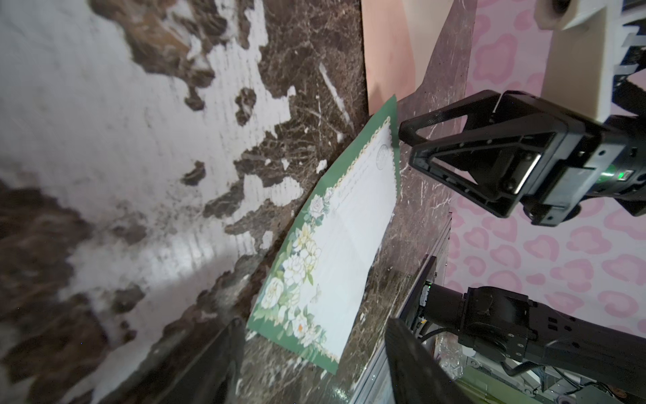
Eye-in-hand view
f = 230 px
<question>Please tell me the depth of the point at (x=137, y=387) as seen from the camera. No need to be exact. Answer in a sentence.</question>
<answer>In camera coordinates, the point at (x=137, y=387) has a depth of 8 cm.</answer>
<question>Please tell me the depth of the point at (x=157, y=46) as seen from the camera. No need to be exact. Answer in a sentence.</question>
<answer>In camera coordinates, the point at (x=157, y=46) has a depth of 7 cm.</answer>
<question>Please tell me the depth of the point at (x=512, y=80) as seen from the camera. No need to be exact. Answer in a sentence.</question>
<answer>In camera coordinates, the point at (x=512, y=80) has a depth of 50 cm.</answer>
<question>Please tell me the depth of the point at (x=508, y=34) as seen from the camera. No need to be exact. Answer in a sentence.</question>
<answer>In camera coordinates, the point at (x=508, y=34) has a depth of 48 cm.</answer>
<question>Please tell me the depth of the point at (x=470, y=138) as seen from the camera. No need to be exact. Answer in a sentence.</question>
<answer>In camera coordinates, the point at (x=470, y=138) has a depth of 15 cm.</answer>
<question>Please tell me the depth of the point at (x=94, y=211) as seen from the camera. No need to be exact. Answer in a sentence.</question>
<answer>In camera coordinates, the point at (x=94, y=211) has a depth of 6 cm.</answer>
